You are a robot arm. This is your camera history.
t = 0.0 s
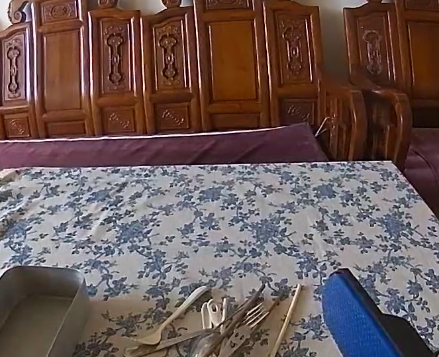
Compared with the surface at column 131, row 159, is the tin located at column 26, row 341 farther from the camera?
no

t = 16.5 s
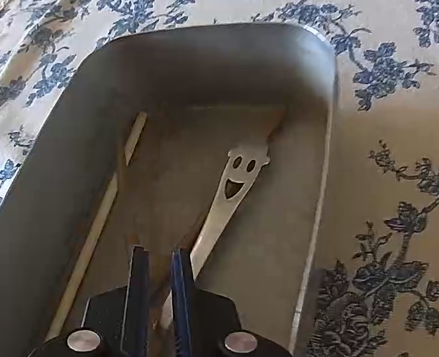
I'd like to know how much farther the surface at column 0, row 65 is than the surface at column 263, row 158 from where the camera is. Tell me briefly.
The surface at column 0, row 65 is farther by 14.5 centimeters.

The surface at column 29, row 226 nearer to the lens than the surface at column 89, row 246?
yes

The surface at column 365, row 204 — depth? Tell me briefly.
That's 17.1 centimeters.

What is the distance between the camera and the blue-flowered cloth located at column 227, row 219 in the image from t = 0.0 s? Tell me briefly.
Roughly 72.8 centimeters.

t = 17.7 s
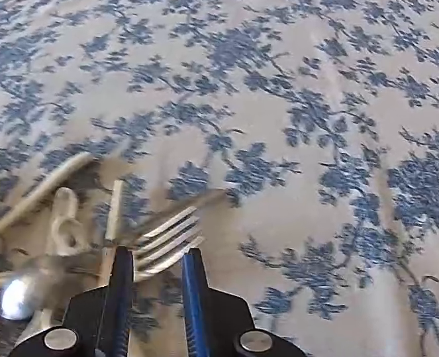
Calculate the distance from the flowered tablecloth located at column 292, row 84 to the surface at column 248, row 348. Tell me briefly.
I get 27.3 centimeters.

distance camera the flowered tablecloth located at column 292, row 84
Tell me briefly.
Looks like 32.2 centimeters.

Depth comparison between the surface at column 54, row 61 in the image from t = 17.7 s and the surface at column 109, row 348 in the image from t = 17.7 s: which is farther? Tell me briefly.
The surface at column 54, row 61 in the image from t = 17.7 s is farther.

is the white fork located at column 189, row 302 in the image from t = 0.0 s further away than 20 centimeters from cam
yes

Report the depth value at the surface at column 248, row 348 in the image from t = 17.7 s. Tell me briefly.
It's about 7.8 centimeters away.

